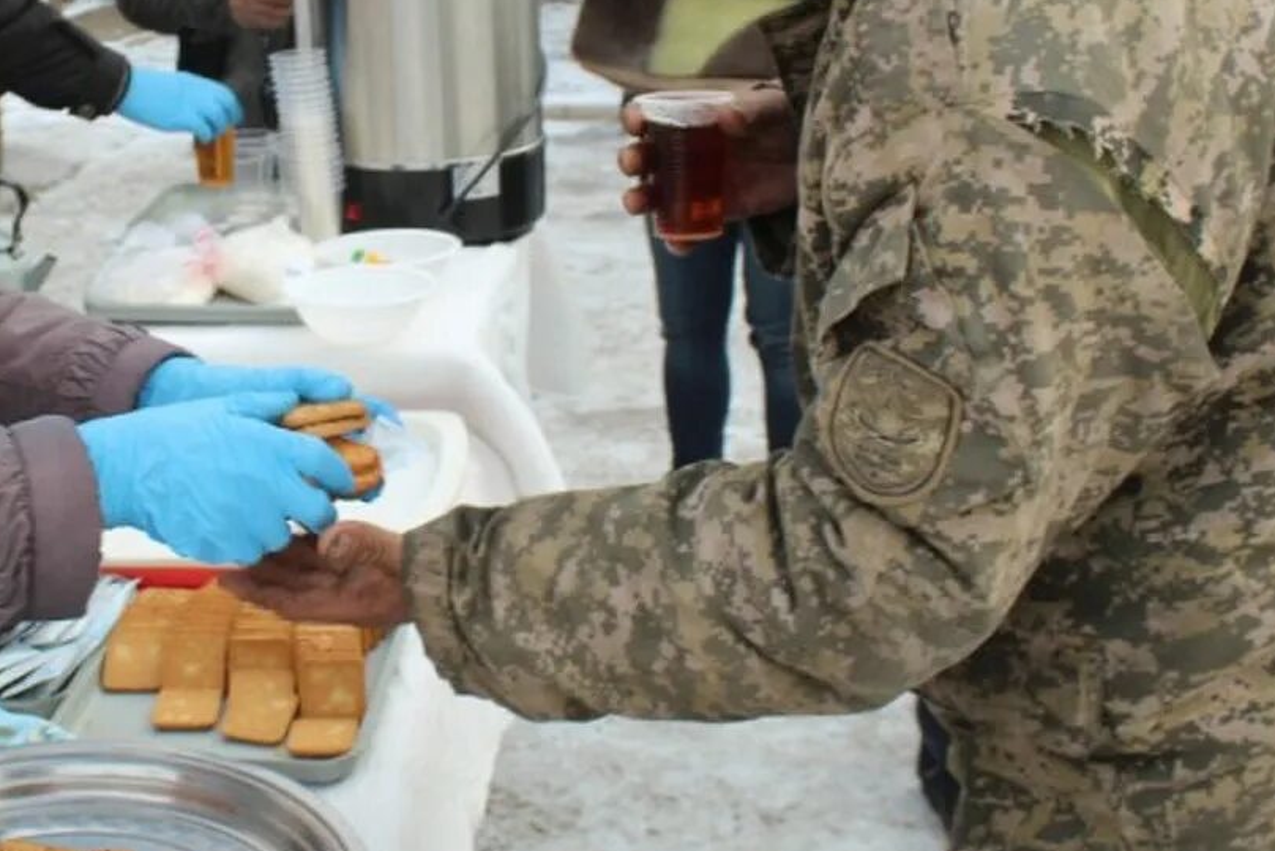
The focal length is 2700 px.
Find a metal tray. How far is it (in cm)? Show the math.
Pixel: (212, 744)
Endpoints: (54, 720), (373, 727)
Span in the image = sqrt((373 - 54)**2 + (727 - 720)**2) = 319 px
Real span ~ 23.9 cm
Distance = focal length * real span / span in the image = 2700 * 23.9 / 319 = 202.3 cm
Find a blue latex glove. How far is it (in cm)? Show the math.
Pixel: (215, 476)
Endpoints: (87, 460), (354, 488)
Span in the image = sqrt((354 - 87)**2 + (488 - 460)**2) = 268 px
Real span ~ 18.6 cm
Distance = focal length * real span / span in the image = 2700 * 18.6 / 268 = 187.4 cm
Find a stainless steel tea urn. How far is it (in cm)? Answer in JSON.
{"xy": [433, 24], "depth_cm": 301.2}
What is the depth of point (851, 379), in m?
1.660
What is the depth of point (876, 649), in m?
1.679
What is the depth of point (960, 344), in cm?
161.3
